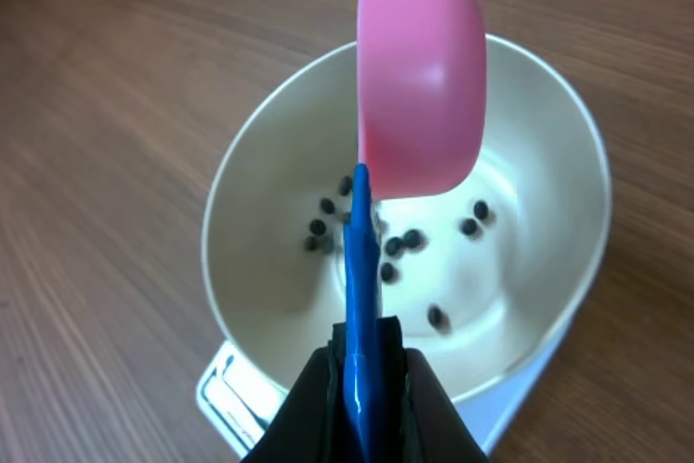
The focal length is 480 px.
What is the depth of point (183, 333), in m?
0.321
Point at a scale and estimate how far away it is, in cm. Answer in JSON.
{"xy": [239, 398], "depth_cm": 26.8}
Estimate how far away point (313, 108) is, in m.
0.247
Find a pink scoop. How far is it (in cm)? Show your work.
Pixel: (420, 25)
Endpoints: (358, 78), (485, 78)
Apparent size = 485 − 358 = 127 px
True size ≈ 3.3 cm
Depth = focal length × true size ÷ apparent size = 480 × 3.3 ÷ 127 = 12.5 cm
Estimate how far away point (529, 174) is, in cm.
22.8
